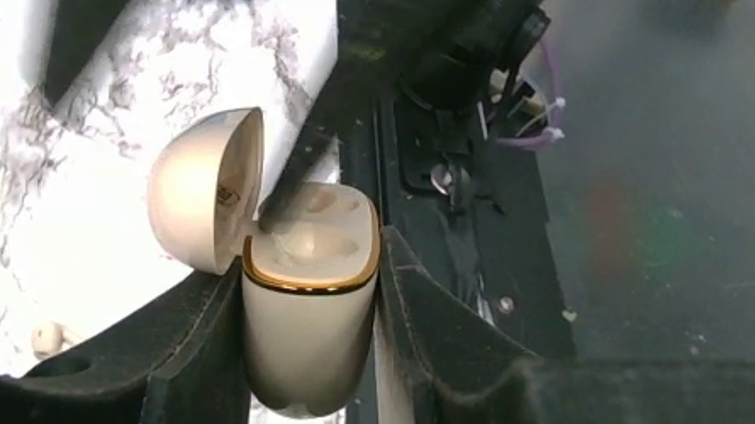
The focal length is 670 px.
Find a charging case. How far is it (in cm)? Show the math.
Pixel: (311, 270)
Endpoints: (200, 120), (360, 372)
Size in pixels = √((360 - 200)² + (372 - 120)²) = 299 px
Physical size ≈ 5.0 cm
Depth = focal length · physical size / size in pixels = 670 · 5.0 / 299 = 11.2 cm
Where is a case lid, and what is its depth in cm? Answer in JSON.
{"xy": [209, 170], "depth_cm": 10.2}
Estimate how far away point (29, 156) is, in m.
0.411
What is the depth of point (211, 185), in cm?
10.0
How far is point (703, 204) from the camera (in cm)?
54.9
